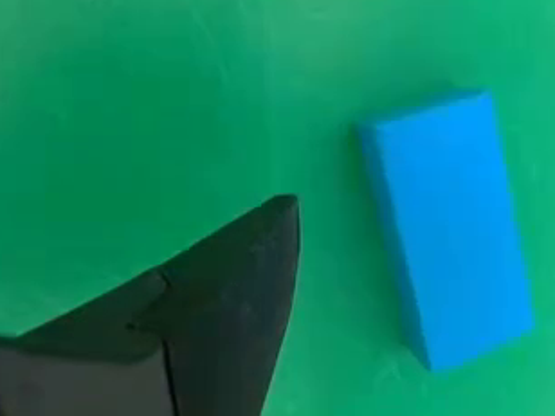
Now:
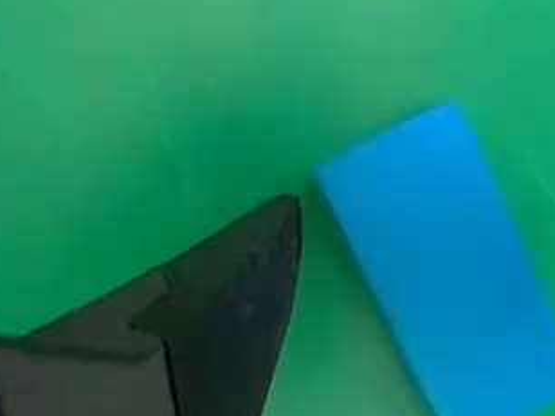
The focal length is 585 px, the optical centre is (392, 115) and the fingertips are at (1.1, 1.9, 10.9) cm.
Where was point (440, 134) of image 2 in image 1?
[471, 117]
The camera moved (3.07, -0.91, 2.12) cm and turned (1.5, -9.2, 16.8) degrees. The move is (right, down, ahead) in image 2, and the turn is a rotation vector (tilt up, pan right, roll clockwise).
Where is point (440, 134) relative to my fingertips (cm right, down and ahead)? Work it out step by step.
Match in image 1: (471, 117)
Lens distortion: small
With the camera's turn undone = (471, 117) rotated by (-1.5, 9.2, -16.8) degrees = (568, 95)
Shift in x = 568 - 440 = 128 px
Pixels from centre = 568 - 392 = 176 px
Depth = (focal length · move right - pixels from centre · move ahead) / shift = (585 · 3.07 - 176 · 2.12) / 128 = (1795.95 - 373.12) / 128 = 1422.83 / 128 = 11.1 cm
Right of the camera = (x - centre x) · depth / focal length = (440 - 392) · 11.1 / 585 = 0.9 cm
Down from the camera = (y - centre y) · depth / focal length = (134 - 115) · 11.1 / 585 = 0.4 cm
Offset = (right, down, depth) - fingertips = (0.9, 0.4, 11.1) - (1.1, 1.9, 10.9) = (-0.2, -1.5, 0.2) cm
Is that point where the fingertips would close? maybe
